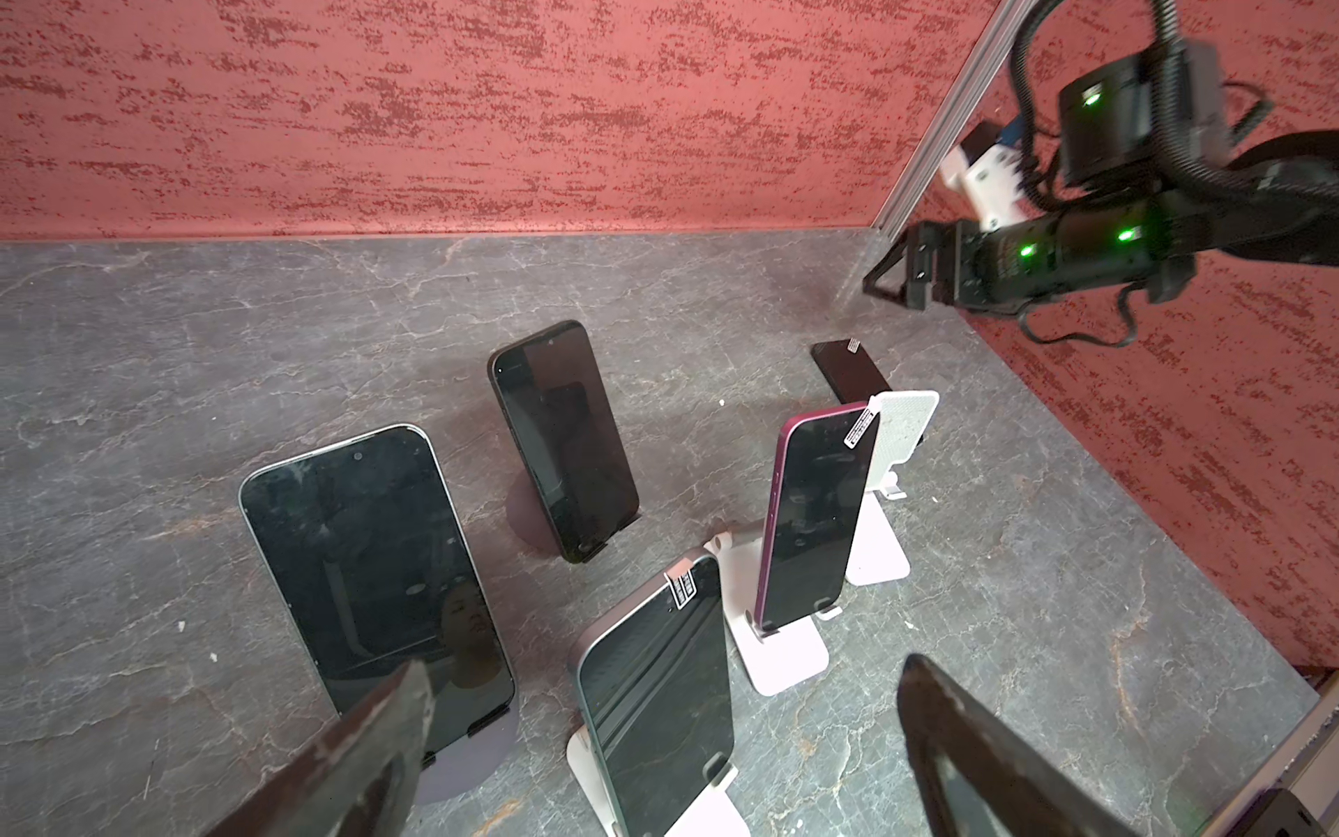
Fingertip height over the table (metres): 0.25
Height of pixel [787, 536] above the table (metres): 0.11
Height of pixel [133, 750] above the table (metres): 0.00
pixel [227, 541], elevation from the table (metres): 0.00
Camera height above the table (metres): 0.35
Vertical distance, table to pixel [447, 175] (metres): 0.05
